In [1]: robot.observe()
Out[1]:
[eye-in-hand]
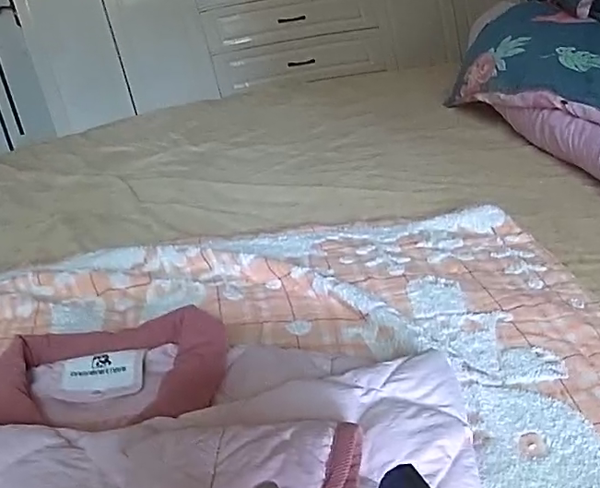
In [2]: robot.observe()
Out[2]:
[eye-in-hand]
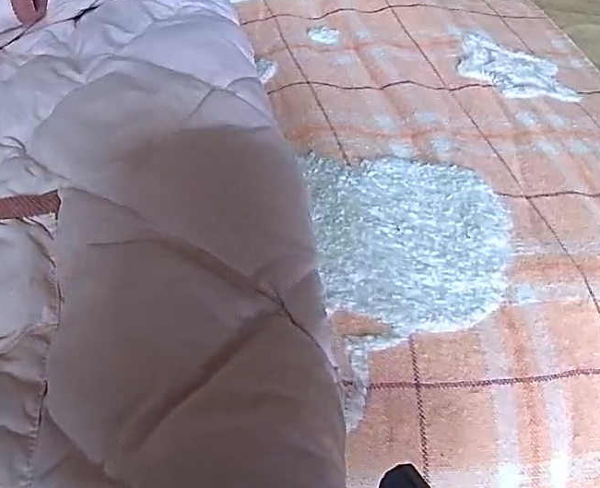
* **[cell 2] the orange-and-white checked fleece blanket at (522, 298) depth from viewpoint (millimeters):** 197
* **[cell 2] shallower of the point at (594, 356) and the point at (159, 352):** point at (159, 352)
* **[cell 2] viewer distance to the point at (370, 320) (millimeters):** 194
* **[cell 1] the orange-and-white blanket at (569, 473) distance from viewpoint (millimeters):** 351
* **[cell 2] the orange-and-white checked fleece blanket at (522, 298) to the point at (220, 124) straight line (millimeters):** 130
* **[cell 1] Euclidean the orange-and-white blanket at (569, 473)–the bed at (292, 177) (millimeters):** 702
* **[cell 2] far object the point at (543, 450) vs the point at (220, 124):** point at (220, 124)
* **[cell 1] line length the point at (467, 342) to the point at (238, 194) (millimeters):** 528
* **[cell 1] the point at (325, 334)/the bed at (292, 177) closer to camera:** point at (325, 334)
